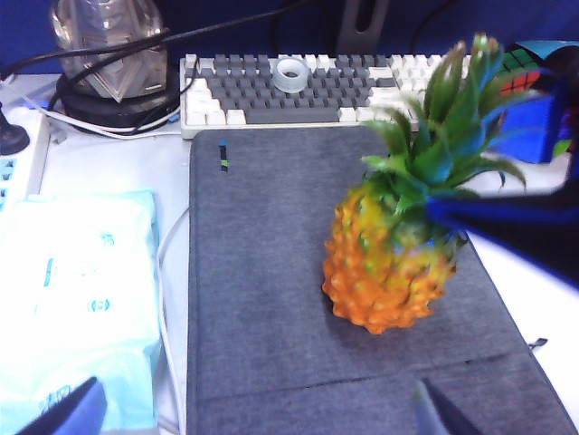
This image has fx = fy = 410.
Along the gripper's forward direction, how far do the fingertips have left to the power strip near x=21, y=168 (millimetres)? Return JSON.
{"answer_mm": 312}
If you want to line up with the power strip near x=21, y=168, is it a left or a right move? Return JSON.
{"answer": "left"}
